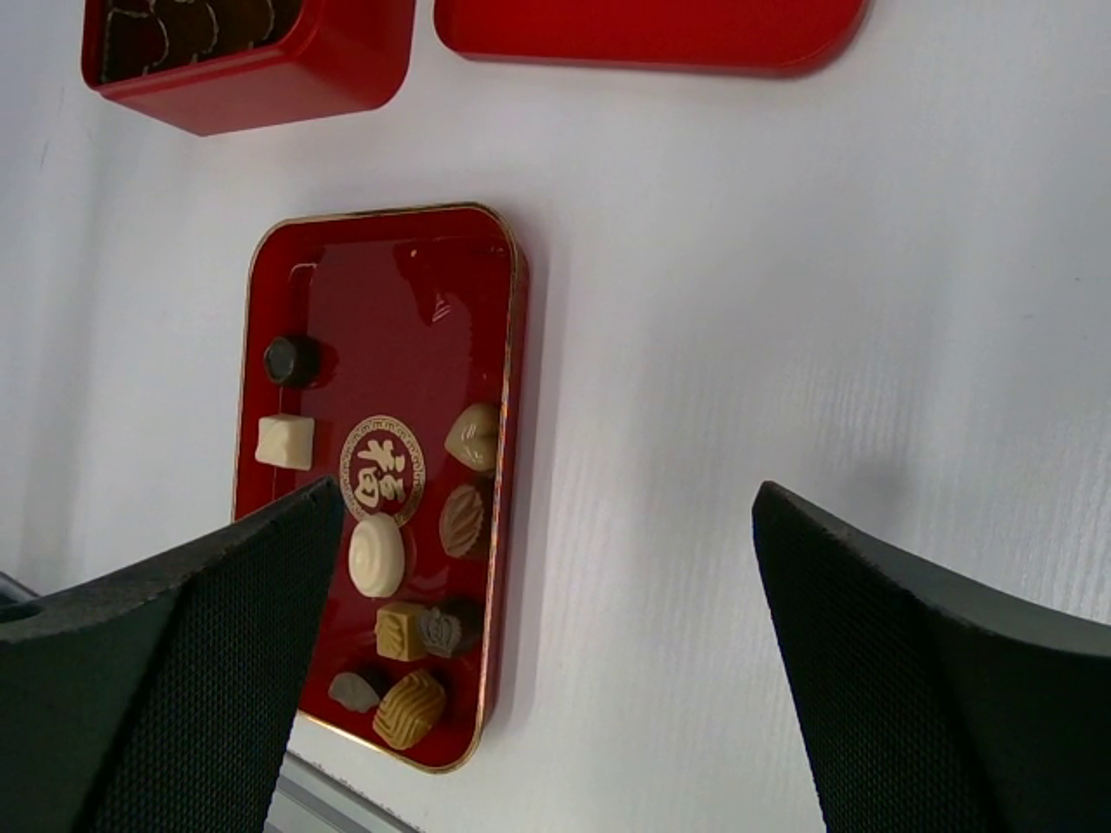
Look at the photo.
For my lab report, what is the width of the white chocolate at column 283, row 434?
A: 4.8 cm
B: 2.6 cm
B

Distance from the white chocolate at column 283, row 434 to the red rectangular tray at column 341, row 61?
A: 17.7 cm
B: 26.3 cm
A

How far back from the lens is the white chocolate at column 283, row 434?
A: 16.2 cm
B: 71.4 cm
C: 34.0 cm
C

depth from camera for the red rectangular tray at column 341, row 61
A: 29.9 cm
B: 16.1 cm
A

